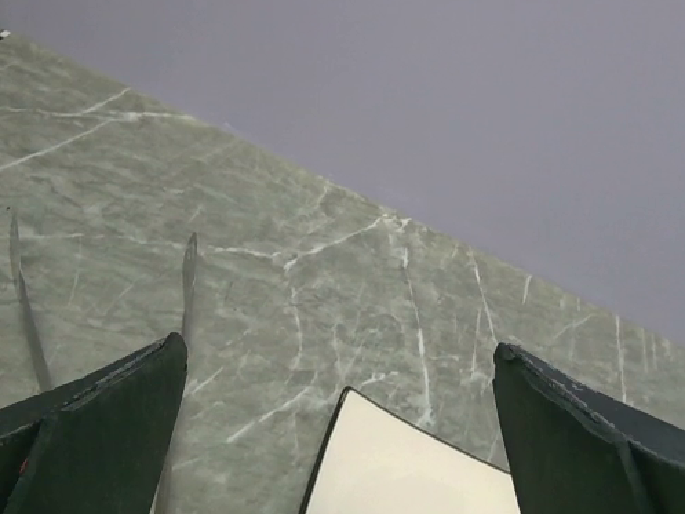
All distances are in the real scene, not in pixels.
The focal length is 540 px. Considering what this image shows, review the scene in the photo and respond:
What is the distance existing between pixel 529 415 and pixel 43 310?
350 mm

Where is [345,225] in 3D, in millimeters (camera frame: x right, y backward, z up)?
(3, -576, 33)

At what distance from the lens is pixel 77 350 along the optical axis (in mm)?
357

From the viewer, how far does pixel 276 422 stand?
1.267 ft

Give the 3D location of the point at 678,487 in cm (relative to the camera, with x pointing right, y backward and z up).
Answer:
(4.0, -6.0, -2.7)

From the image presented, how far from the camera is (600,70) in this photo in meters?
0.511

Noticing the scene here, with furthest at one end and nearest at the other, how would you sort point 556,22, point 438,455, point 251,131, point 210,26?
point 251,131
point 210,26
point 556,22
point 438,455

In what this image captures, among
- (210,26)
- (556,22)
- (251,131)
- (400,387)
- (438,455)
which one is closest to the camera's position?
(438,455)

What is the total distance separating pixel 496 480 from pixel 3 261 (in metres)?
0.400

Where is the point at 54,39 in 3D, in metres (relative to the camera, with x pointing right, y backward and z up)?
(-0.284, -0.550, 0.215)

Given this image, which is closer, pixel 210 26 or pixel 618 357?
pixel 210 26

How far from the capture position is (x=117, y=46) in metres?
0.549

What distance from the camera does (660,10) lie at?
1.546 ft

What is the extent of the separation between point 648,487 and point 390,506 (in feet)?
1.082

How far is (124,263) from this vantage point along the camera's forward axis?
0.420m

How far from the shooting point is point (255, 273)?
474 millimetres

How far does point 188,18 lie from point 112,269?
262 millimetres

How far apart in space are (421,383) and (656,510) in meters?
0.417

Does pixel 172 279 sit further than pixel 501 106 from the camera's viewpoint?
No

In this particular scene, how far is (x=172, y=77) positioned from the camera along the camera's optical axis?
56.4cm

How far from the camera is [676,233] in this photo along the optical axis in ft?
2.044

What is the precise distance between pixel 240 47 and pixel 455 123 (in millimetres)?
227

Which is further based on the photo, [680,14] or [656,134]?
[656,134]
